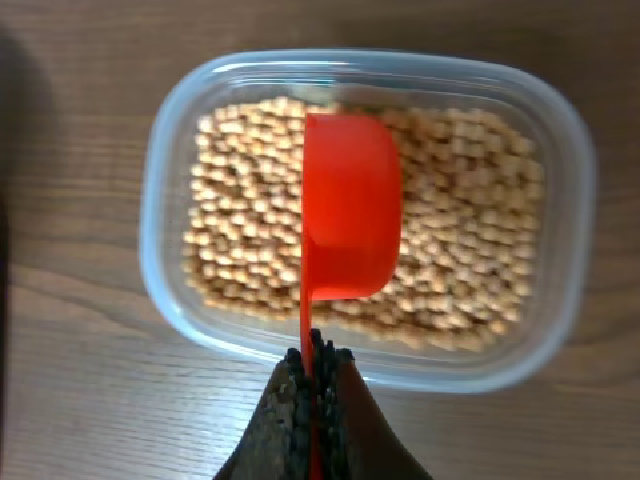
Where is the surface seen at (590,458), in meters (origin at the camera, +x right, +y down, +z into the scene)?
(0.131, 0.106, 0.214)

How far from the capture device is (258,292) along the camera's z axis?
0.182 metres

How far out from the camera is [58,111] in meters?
0.251

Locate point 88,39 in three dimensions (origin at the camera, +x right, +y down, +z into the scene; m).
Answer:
(-0.136, -0.118, 0.247)

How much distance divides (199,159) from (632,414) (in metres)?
0.233

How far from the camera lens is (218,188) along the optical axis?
18.2cm

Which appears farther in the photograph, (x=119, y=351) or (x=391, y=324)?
(x=119, y=351)

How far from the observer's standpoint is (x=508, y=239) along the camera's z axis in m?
0.165

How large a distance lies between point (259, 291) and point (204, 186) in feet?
0.164

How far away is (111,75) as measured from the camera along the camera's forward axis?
24.5cm

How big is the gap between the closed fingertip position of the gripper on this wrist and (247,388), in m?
0.156

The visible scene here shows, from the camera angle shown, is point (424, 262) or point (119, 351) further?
point (119, 351)

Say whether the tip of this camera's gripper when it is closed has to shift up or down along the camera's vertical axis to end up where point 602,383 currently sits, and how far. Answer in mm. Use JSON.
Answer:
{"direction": "down", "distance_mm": 35}

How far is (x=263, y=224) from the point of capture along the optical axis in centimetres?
18.3

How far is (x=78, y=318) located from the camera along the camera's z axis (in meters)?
0.253

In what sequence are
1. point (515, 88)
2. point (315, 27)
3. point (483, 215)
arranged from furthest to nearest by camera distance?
1. point (315, 27)
2. point (483, 215)
3. point (515, 88)

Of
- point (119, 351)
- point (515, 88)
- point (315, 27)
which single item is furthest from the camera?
point (119, 351)

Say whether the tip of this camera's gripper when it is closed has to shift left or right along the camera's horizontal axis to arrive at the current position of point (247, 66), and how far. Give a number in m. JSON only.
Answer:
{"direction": "left", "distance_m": 0.023}

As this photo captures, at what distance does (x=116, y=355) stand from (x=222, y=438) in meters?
0.079

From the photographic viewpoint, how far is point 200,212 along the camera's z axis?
0.597 ft

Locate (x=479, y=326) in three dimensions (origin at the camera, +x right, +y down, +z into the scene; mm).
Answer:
(60, 32, 166)

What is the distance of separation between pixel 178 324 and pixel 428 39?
0.181m

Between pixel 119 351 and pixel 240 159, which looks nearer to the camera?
pixel 240 159

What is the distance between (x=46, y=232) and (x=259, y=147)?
6.39 inches

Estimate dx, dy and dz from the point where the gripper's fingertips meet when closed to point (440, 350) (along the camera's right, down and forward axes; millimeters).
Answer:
(50, 7, 71)

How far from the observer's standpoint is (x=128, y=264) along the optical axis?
247mm
